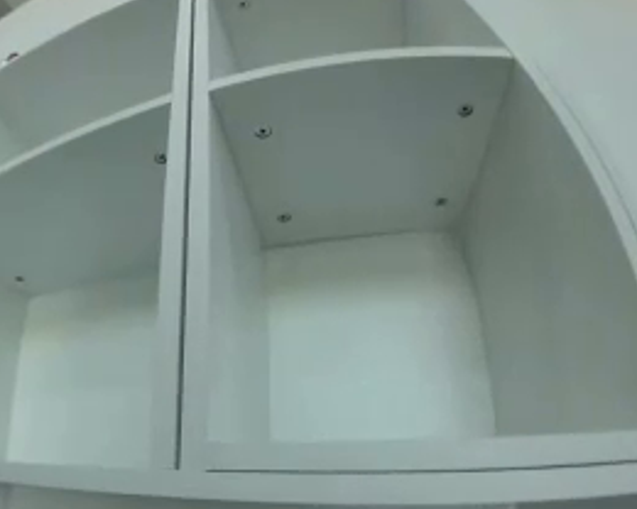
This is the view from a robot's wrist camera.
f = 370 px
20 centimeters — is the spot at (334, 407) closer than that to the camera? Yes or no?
no
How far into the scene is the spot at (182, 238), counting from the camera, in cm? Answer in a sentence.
From where the picture was taken, the spot at (182, 238) is about 24.0 centimeters away.
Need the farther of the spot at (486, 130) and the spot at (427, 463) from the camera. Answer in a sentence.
Between the spot at (427, 463) and the spot at (486, 130), the one that lies farther from the camera is the spot at (486, 130).
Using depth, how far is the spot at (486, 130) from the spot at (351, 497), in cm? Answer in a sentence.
The distance separating the spot at (486, 130) and the spot at (351, 497) is roughly 36.9 centimeters.
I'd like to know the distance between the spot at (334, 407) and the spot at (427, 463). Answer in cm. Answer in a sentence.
The real-world distance between the spot at (334, 407) and the spot at (427, 463) is approximately 26.0 centimeters.
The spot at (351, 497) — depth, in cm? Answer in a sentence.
Measured from the camera, the spot at (351, 497) is 15.1 centimeters away.
